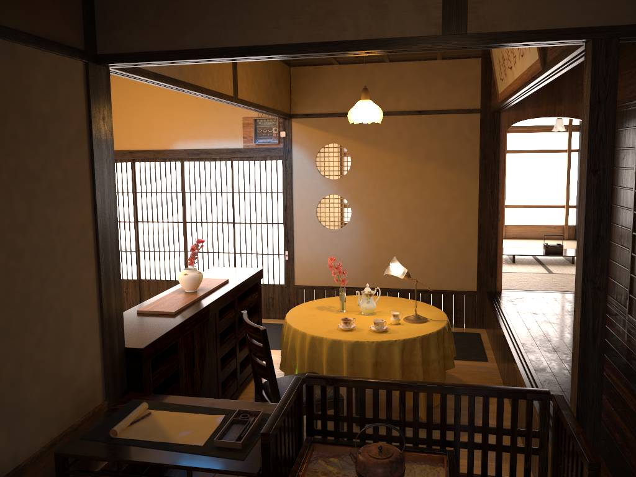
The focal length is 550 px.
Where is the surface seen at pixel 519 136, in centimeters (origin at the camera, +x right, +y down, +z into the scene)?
(513, -219, 1400)

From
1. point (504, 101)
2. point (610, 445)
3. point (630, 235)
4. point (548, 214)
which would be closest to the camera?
point (610, 445)

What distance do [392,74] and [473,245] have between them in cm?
214

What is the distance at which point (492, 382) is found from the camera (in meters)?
4.83

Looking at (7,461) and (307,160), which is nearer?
(7,461)

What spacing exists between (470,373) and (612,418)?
1.86 meters

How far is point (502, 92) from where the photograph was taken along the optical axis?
4876 mm

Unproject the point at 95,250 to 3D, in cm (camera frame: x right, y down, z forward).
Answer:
(-110, 14, 272)

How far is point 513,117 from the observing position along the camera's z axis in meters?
6.00

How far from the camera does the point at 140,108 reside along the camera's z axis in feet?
22.5

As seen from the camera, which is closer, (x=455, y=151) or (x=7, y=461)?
(x=7, y=461)

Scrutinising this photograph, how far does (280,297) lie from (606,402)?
406 centimetres

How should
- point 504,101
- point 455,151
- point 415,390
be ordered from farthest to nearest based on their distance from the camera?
point 455,151 > point 504,101 > point 415,390

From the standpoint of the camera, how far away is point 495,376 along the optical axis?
496cm

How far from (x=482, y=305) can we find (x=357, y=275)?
147 centimetres

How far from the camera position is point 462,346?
18.8 feet

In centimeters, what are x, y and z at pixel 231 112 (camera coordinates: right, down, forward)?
(-103, -132, 662)

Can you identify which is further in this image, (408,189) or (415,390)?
(408,189)

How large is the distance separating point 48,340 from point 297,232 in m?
4.36

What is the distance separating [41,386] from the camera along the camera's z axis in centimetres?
236

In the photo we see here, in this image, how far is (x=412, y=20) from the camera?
7.84 feet

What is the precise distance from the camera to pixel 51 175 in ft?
7.87

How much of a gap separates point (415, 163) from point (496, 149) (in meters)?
0.89
